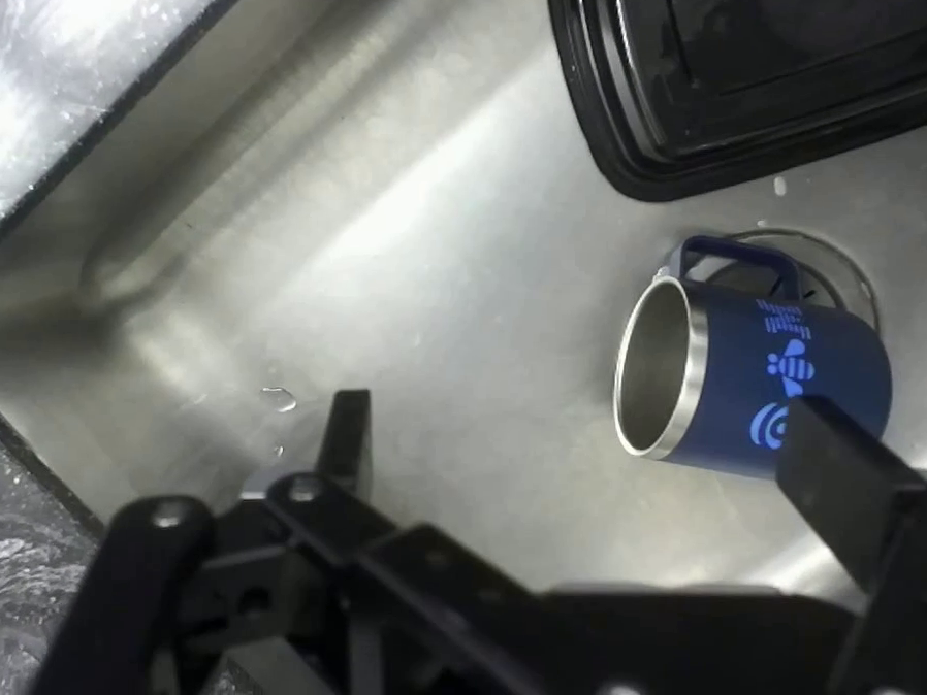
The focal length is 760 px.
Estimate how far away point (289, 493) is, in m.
0.113
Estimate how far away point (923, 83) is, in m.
0.336
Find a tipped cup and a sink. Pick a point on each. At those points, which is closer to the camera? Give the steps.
Tipped cup: at (740, 385), depth ≈ 32.8 cm
Sink: at (453, 292), depth ≈ 40.5 cm
Comparison: 32.8 < 40.5
Closer: tipped cup
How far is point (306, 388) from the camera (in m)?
0.421
